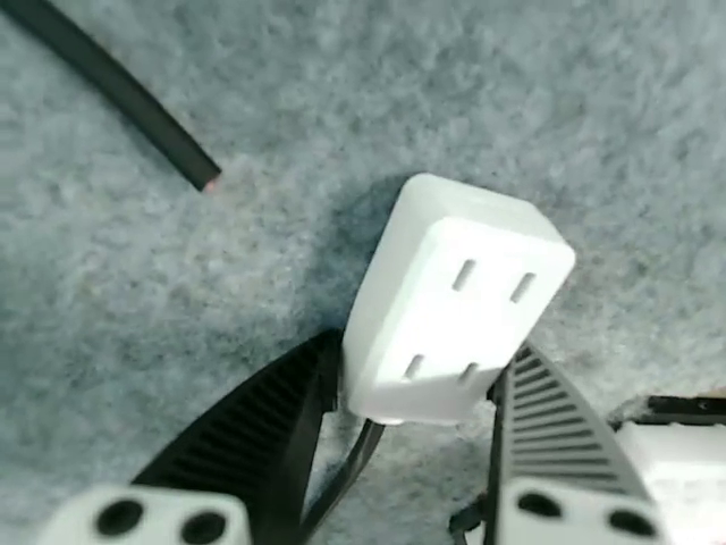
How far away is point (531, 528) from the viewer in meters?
0.07

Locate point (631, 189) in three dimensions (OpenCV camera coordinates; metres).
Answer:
(0.057, -0.018, 0.110)

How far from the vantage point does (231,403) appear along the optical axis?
0.10 metres

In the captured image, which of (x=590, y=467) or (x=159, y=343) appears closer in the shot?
(x=590, y=467)

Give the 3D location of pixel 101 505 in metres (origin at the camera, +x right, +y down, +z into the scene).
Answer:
(-0.036, 0.032, 0.071)

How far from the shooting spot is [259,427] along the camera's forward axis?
0.10 meters

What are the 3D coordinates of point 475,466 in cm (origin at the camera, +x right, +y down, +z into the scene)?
(3.4, 5.8, 15.5)

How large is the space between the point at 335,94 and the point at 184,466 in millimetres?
68

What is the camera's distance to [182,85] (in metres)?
0.09

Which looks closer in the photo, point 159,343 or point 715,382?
point 159,343

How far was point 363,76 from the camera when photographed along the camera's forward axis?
0.300ft

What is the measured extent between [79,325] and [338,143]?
0.223 feet

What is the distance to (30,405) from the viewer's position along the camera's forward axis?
121mm

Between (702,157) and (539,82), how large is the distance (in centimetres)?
4.2

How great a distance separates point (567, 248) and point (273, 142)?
0.06 metres

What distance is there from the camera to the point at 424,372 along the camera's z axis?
0.11m

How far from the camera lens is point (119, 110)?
8.9 centimetres

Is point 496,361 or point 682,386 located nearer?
point 496,361

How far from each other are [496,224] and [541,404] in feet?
0.12

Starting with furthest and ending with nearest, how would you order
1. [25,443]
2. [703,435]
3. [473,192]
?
[703,435] → [25,443] → [473,192]

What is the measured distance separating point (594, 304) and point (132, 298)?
10.7 cm

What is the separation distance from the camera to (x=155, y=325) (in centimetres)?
11.3

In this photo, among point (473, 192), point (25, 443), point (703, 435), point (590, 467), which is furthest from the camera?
point (703, 435)
